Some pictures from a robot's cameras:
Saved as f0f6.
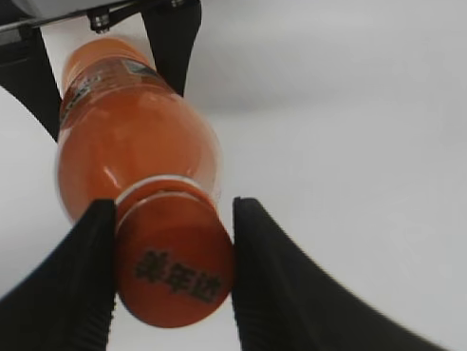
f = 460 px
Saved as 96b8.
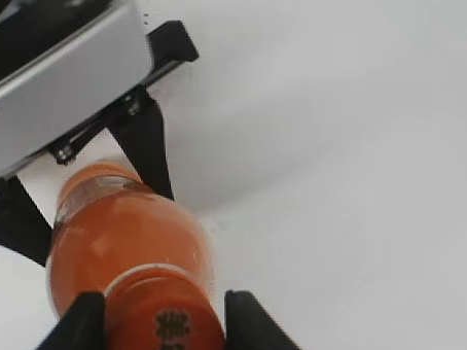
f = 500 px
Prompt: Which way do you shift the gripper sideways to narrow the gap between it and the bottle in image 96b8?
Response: Left

